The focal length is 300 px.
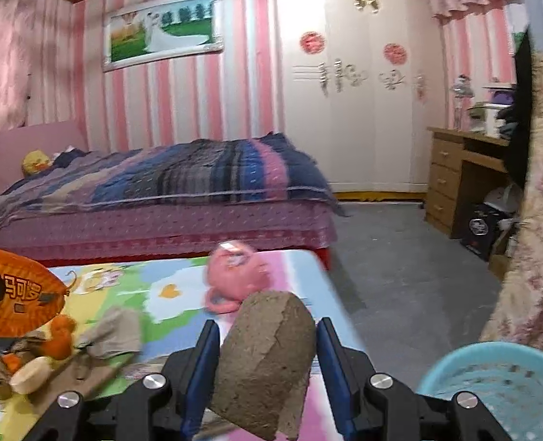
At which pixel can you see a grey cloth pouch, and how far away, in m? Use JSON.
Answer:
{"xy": [116, 332], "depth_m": 0.303}

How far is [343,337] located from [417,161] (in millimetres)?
2618

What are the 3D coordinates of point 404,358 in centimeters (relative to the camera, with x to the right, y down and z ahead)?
(46.3, 46.4, 86.7)

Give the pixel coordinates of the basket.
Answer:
(521, 419)

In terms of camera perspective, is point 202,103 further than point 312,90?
Yes

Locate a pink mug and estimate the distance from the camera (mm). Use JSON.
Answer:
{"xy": [234, 277], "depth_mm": 380}

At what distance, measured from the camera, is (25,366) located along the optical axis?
0.777 ft

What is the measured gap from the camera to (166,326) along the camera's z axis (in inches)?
14.01

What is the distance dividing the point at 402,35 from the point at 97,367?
2988mm

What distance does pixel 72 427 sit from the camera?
45 mm

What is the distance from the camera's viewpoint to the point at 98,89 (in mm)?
2655

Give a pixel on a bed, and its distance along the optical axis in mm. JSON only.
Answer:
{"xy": [169, 192], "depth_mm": 1126}

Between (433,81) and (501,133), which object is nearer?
(501,133)

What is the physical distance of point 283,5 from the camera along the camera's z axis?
6.661 feet

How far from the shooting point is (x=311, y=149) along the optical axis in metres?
2.453

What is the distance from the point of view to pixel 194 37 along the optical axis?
256.6 centimetres

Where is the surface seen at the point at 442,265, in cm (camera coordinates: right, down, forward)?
(95.8, 23.5, 145.4)

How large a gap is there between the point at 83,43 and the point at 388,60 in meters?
3.203

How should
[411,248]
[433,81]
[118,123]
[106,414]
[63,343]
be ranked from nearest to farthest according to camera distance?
[106,414] < [63,343] < [411,248] < [433,81] < [118,123]

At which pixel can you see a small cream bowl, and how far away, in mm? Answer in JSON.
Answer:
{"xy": [30, 374], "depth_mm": 213}

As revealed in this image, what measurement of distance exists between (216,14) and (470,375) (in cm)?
332.6

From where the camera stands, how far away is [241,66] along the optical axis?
8.969 ft
